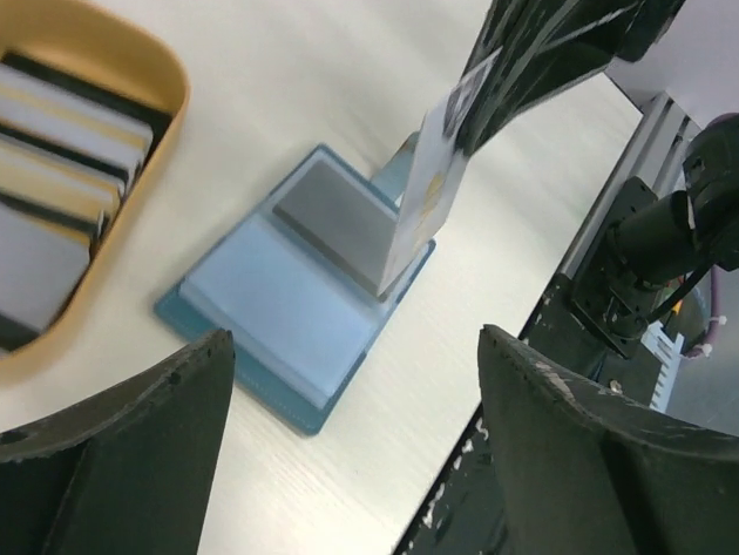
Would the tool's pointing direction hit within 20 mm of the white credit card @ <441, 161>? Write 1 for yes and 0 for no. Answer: 0
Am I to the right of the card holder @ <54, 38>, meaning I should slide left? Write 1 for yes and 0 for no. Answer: 1
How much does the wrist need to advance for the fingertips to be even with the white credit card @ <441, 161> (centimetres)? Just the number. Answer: 5.4
